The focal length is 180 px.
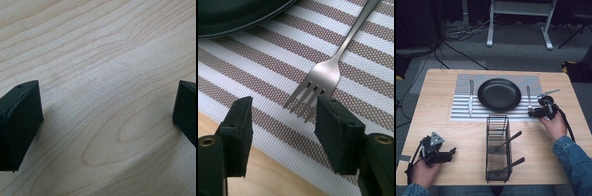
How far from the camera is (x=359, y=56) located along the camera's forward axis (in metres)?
0.152

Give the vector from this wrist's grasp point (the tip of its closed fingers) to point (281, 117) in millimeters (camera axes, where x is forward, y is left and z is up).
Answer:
(24, 4, -9)

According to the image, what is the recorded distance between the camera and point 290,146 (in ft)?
0.428

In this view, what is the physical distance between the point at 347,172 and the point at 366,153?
0.047ft

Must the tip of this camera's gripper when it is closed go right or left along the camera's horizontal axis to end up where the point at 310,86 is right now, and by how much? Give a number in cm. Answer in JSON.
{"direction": "right", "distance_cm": 1.8}

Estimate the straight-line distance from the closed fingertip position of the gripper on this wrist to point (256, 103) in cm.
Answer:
3.6

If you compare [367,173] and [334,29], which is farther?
[334,29]

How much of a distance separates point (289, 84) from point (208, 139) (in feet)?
0.293

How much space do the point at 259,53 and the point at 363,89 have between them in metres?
0.089

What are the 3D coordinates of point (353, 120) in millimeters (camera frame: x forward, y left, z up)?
(76, -23, -9)

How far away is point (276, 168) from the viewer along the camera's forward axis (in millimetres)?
126

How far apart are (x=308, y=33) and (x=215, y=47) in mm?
85

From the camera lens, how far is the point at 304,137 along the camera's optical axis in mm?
133

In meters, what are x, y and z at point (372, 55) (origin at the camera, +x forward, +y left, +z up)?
(0.152, -0.060, 0.034)

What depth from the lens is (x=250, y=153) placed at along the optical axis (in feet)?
0.422

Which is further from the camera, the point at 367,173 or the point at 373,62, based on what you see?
the point at 373,62

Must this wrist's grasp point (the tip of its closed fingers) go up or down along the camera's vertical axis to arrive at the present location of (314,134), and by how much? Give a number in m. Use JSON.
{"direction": "down", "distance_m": 0.020}

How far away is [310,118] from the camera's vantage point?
5.39 inches

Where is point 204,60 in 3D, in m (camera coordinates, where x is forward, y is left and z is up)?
(0.150, 0.083, 0.034)

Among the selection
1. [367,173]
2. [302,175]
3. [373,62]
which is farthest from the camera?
[373,62]

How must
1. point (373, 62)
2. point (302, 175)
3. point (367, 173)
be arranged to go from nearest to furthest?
point (367, 173) → point (302, 175) → point (373, 62)

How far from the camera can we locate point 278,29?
6.27 inches

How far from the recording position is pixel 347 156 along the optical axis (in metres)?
0.076

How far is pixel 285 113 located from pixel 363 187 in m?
0.077

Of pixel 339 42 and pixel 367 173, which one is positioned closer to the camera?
pixel 367 173

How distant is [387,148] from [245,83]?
11.1 cm

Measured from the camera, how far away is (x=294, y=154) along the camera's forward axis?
0.129 meters
